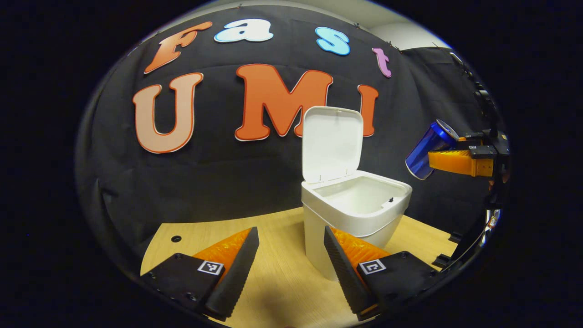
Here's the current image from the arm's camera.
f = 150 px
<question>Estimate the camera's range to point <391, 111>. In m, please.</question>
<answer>0.639</answer>
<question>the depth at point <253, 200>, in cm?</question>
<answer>56.7</answer>
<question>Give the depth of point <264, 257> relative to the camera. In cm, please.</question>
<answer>38.9</answer>
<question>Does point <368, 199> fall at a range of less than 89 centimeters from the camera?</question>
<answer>yes</answer>
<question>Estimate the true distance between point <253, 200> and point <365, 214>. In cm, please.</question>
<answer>46.8</answer>
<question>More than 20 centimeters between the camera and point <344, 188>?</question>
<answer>yes</answer>
